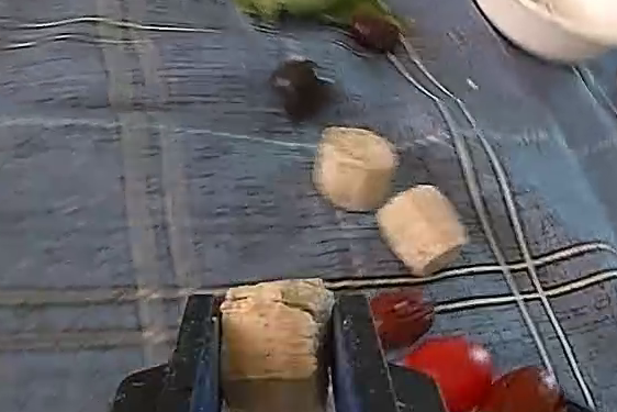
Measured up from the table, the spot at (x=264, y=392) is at 96 millimeters.
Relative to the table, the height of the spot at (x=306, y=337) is 104 millimeters.
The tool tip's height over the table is 86 millimeters.
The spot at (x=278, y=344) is 102 millimeters above the table.
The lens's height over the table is 199 millimeters.
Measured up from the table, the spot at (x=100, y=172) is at 0 millimeters.
